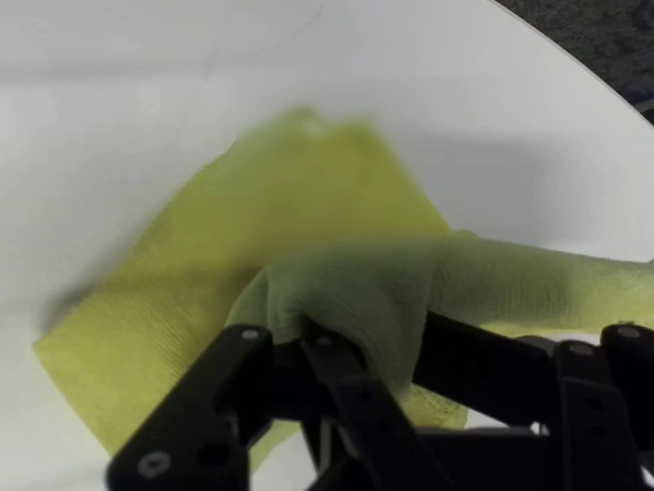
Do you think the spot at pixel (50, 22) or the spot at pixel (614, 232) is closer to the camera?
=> The spot at pixel (50, 22)
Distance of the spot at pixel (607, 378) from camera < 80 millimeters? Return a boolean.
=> False
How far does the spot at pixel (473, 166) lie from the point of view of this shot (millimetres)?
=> 260 millimeters
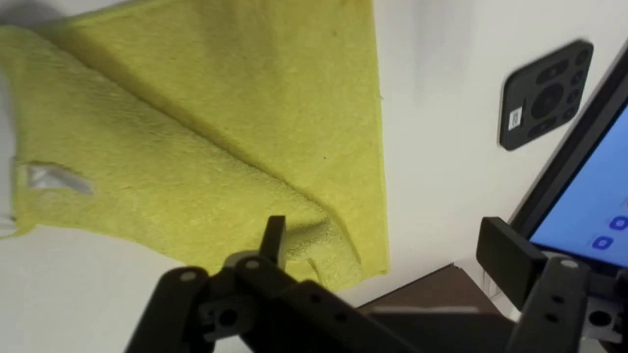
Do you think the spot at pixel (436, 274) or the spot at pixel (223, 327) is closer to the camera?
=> The spot at pixel (223, 327)
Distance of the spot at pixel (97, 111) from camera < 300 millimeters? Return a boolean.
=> True
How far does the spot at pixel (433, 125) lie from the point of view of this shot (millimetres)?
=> 305 millimeters
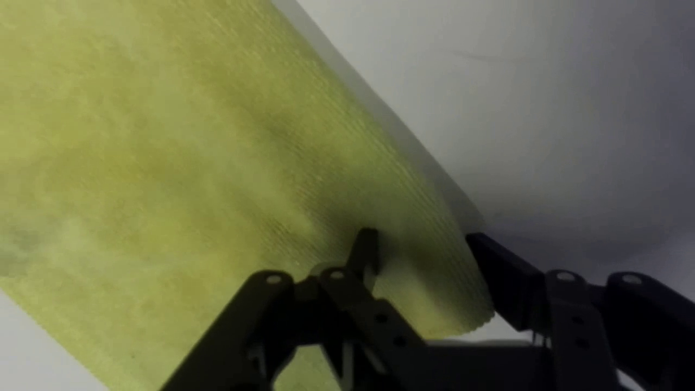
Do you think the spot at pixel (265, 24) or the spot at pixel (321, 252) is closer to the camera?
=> The spot at pixel (265, 24)
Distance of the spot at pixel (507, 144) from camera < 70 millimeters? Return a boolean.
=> False
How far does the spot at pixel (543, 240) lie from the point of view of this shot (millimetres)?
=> 160 millimeters
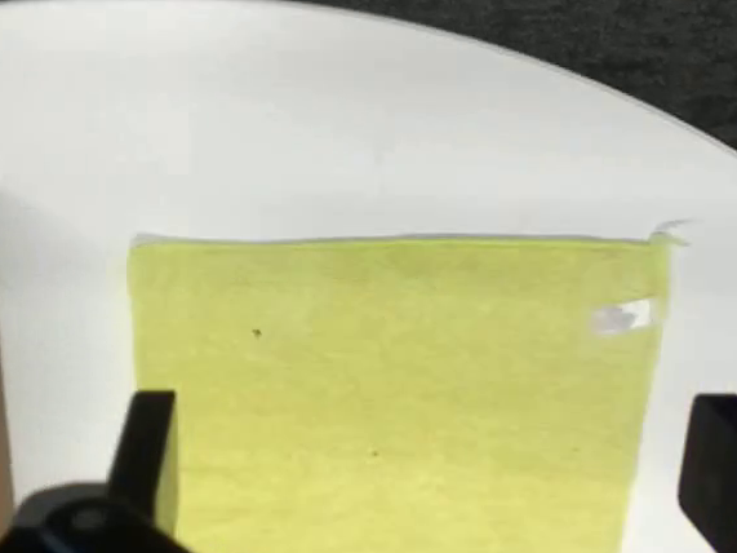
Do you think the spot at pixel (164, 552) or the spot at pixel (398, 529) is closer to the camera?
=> The spot at pixel (164, 552)
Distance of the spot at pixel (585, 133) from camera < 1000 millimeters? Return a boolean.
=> True
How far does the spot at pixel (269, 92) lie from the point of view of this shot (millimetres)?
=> 542 millimeters
